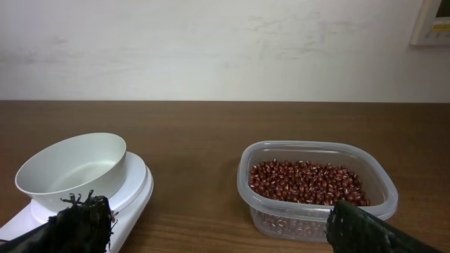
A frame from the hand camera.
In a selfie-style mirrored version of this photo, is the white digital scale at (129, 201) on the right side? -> Yes
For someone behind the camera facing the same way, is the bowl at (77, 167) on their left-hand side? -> Yes
